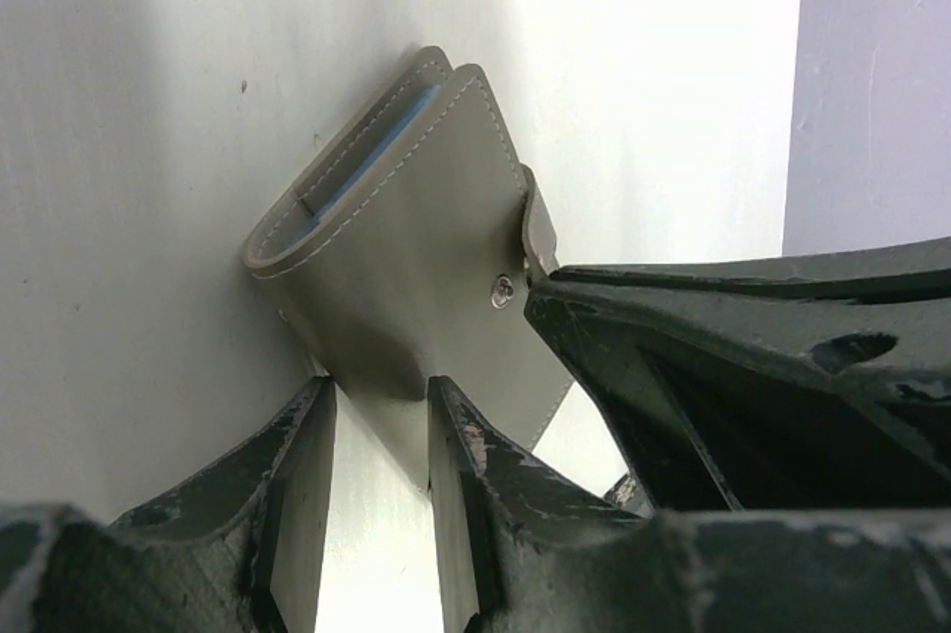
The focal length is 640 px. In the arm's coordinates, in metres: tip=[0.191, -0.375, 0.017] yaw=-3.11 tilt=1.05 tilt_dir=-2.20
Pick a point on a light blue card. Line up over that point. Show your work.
Light blue card: pixel (376, 156)
Spot straight below the gripper: (377, 390)
Gap right in the picture: about 0.002 m
Gap up in the picture: about 0.054 m
Picture right, in the arm's axes = (cos(yaw), sin(yaw)) = (cos(-3.11), sin(-3.11)) = (-1.000, -0.032)
Picture up, in the arm's axes = (-sin(yaw), cos(yaw)) = (0.032, -1.000)
Move = gap right * picture right + gap up * picture up = 0.002 * (-1.000, -0.032) + 0.054 * (0.032, -1.000) = (0.000, -0.054) m
New position = tip + move = (0.191, -0.375) + (0.000, -0.054) = (0.191, -0.429) m
Distance to move = sqrt(0.000^2 + (-0.054)^2) = 0.054 m
Already lined up (within 0.02 m)? 0.054 >= 0.02, so no
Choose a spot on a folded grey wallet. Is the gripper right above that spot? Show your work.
Folded grey wallet: pixel (414, 264)
Spot straight below the gripper: (377, 390)
Gap right in the picture: about 0.003 m
Gap up in the picture: about 0.030 m
Picture right, in the arm's axes = (cos(yaw), sin(yaw)) = (cos(-3.11), sin(-3.11)) = (-1.000, -0.032)
Picture up, in the arm's axes = (-sin(yaw), cos(yaw)) = (0.032, -1.000)
Move = gap right * picture right + gap up * picture up = 0.003 * (-1.000, -0.032) + 0.030 * (0.032, -1.000) = (-0.002, -0.030) m
New position = tip + move = (0.191, -0.375) + (-0.002, -0.030) = (0.189, -0.405) m
Distance to move = sqrt((-0.002)^2 + (-0.030)^2) = 0.030 m
Lined up (within 0.02 m)? 0.030 >= 0.02, so no
